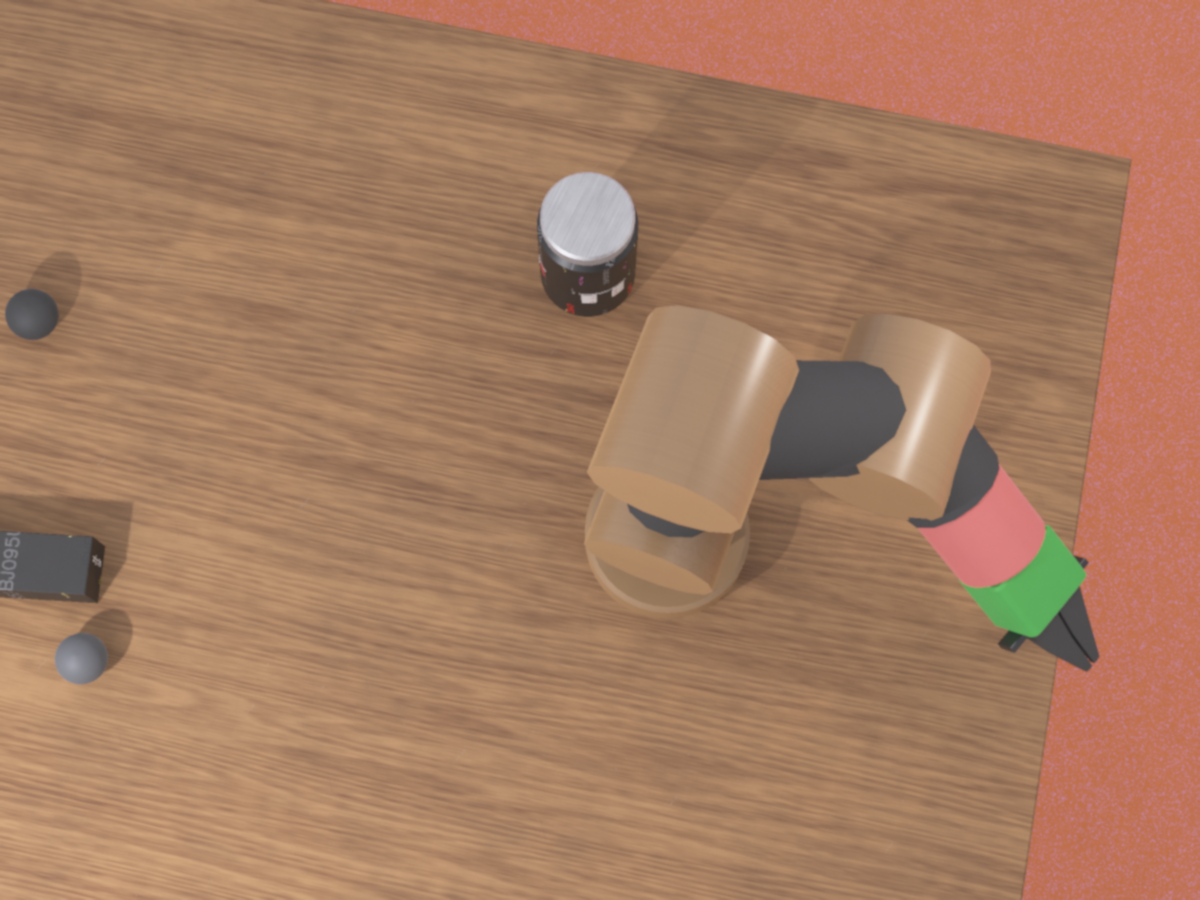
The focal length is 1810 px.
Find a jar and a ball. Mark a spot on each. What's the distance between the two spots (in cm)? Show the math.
Jar: pixel (587, 244), depth ≈ 140.1 cm
Ball: pixel (31, 314), depth ≈ 148.0 cm
Difference across the image ≈ 45.9 cm
Depth difference = 148.0 − 140.1 = 7.9 cm
Distance = √(difference across the image² + depth difference²) = √(45.9² + 7.9²) = 46.6 cm
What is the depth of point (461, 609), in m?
1.461
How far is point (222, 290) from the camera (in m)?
1.530
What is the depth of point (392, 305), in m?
1.527
